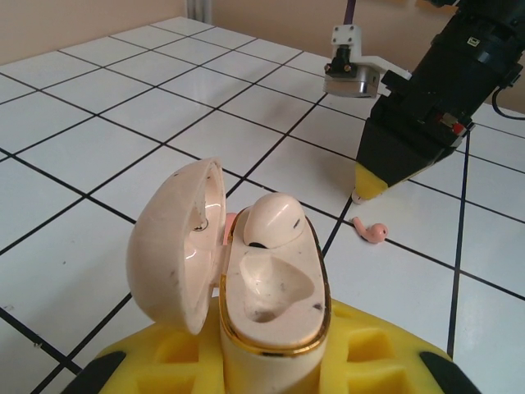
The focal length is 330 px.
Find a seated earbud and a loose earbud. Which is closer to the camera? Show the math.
Seated earbud: at (271, 220), depth: about 7.9 cm
Loose earbud: at (374, 232), depth: about 26.8 cm
Depths: 7.9 < 26.8
Closer: seated earbud
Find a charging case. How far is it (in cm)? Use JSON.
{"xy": [275, 287], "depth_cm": 7.0}
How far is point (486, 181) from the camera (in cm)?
35.6
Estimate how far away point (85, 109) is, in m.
0.383
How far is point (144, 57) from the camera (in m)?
0.515
